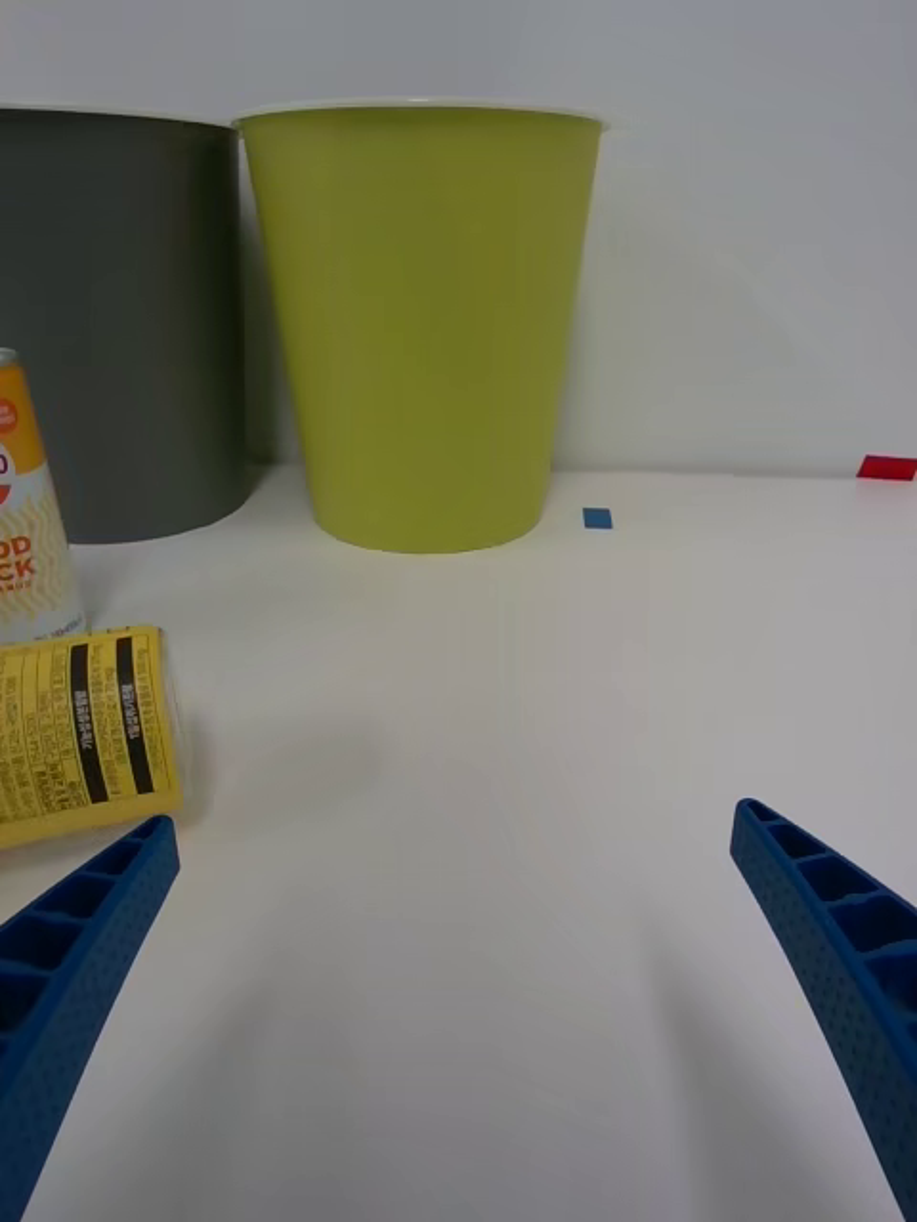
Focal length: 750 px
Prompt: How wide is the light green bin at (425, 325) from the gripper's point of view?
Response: 170mm

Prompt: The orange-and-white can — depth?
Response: 312mm

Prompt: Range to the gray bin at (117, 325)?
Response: 402mm

